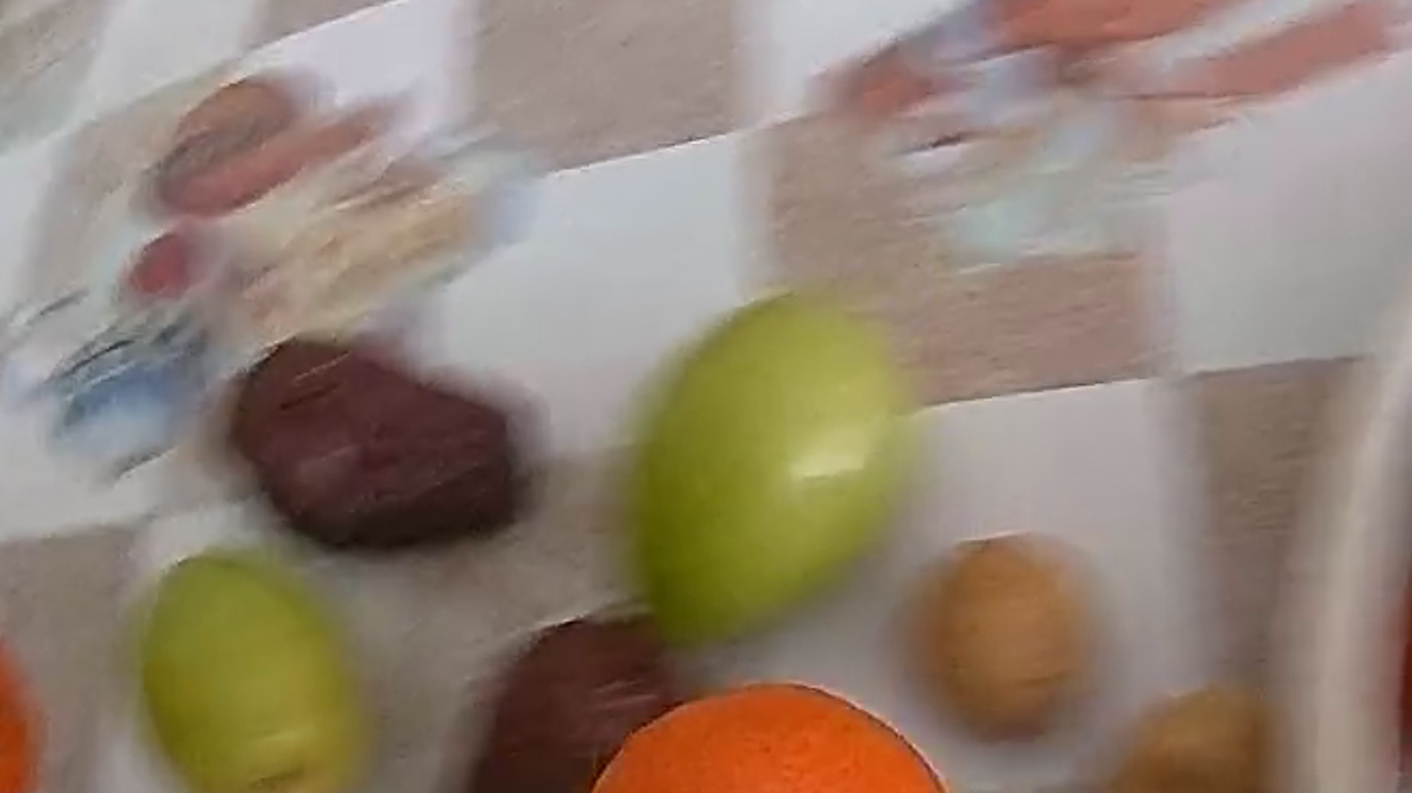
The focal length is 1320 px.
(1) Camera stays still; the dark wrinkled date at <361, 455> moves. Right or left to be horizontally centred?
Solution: right
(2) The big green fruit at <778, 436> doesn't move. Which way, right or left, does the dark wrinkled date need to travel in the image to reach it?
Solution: right
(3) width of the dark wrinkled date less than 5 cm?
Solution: yes
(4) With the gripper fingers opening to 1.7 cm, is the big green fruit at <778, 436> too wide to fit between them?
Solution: yes
